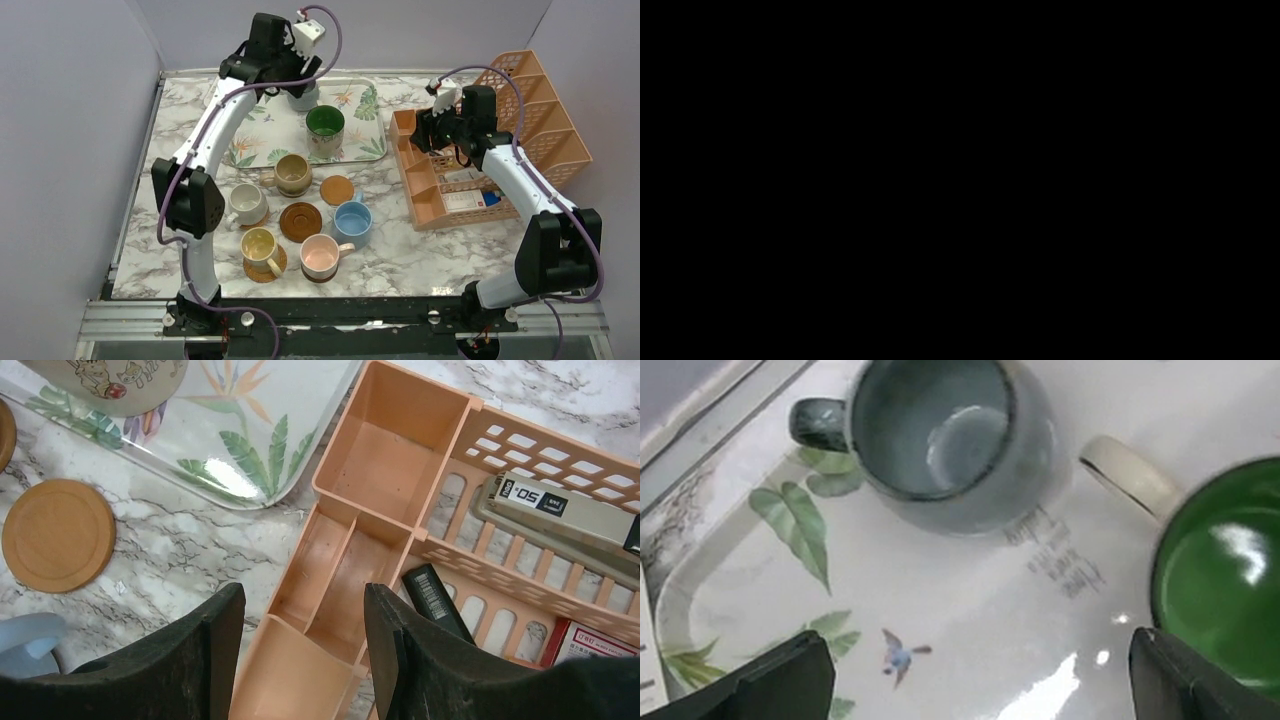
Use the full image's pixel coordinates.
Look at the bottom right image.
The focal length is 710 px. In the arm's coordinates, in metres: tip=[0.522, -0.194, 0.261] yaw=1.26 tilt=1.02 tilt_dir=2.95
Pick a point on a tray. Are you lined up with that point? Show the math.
Tray: at (971, 638)
Where the gripper would land if lowered vertically: (1085, 648)
Offset right in the image ≈ -0.063 m
Offset up in the image ≈ 0.007 m
Image right, in the arm's axes = (cos(yaw), sin(yaw)) = (cos(1.26), sin(1.26)) = (0.306, 0.952)
Image up, in the arm's axes = (-sin(yaw), cos(yaw)) = (-0.952, 0.306)
Move = offset right * image right + offset up * image up = -0.063 * (0.306, 0.952) + 0.007 * (-0.952, 0.306) = (-0.026, -0.058) m
Goal = tip + move = (0.522, -0.194) + (-0.026, -0.058) = (0.496, -0.252) m
Distance to move = sqrt((-0.026)^2 + (-0.058)^2) = 0.064 m
Lined up (within 0.02 m)? 0.064 >= 0.02, so no
